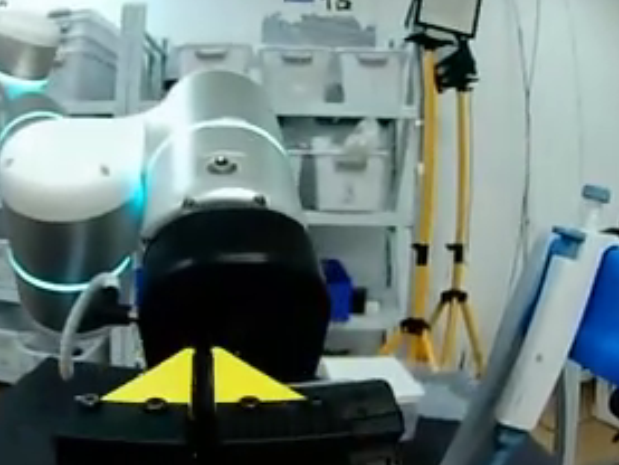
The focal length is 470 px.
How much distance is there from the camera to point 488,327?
8.194 ft

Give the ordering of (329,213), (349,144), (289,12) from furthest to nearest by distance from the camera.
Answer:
(289,12) → (329,213) → (349,144)

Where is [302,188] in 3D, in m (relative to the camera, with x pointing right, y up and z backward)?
(-0.026, 0.172, -1.869)

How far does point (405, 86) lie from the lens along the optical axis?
181.0cm

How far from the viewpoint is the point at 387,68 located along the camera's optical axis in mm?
1793

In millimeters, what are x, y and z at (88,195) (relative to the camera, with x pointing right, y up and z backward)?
(-132, 21, -261)

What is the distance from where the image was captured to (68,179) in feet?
0.84

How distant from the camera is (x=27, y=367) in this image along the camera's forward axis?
1669mm

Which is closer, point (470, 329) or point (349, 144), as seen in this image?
point (349, 144)

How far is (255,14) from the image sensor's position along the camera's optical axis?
225.1 centimetres

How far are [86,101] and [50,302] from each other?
70.23 inches

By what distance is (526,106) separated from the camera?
2415mm

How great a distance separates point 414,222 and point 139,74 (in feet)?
4.06

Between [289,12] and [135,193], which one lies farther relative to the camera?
[289,12]

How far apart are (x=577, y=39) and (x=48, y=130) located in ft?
10.09

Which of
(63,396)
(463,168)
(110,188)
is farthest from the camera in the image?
(463,168)

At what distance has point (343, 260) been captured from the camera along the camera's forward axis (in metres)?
2.39

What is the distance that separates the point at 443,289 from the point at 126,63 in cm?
186.9

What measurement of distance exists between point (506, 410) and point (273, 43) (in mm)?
2290

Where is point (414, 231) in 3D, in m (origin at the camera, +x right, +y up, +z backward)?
(0.410, -0.001, -1.809)

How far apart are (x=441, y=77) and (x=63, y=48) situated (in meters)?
1.66

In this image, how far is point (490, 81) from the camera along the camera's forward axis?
238.3 centimetres

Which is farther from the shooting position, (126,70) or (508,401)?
(126,70)
